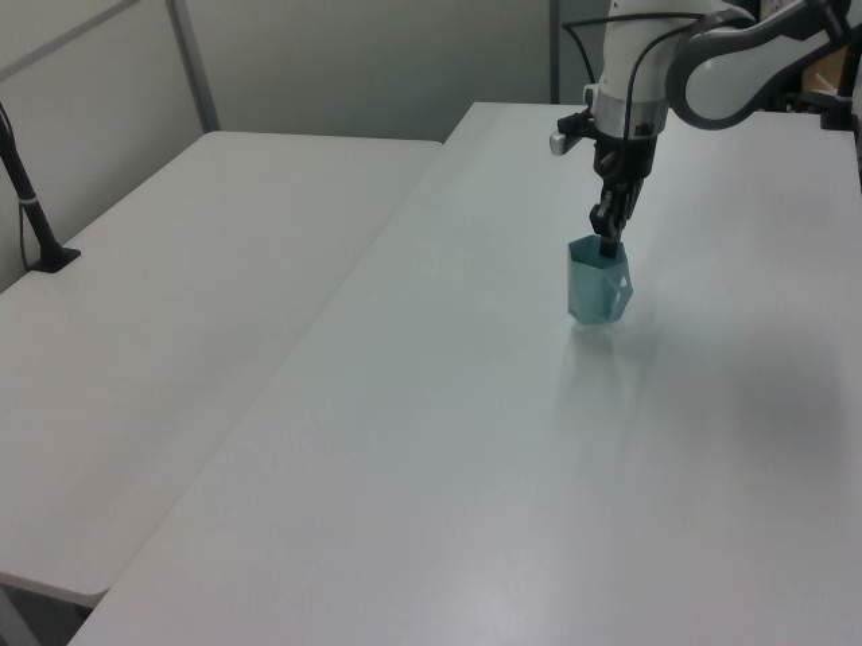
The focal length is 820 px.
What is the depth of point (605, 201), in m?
1.051
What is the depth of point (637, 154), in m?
1.017
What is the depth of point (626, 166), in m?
1.026
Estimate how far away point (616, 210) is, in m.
1.085
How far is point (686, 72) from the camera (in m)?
0.860
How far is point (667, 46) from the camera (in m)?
0.934
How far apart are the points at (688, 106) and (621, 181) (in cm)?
18.4
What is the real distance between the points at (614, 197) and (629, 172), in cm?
3.6
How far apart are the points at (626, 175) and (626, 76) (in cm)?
12.9
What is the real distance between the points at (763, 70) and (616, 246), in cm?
33.8
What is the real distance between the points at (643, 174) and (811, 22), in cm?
27.5
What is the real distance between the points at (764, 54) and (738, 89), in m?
0.040
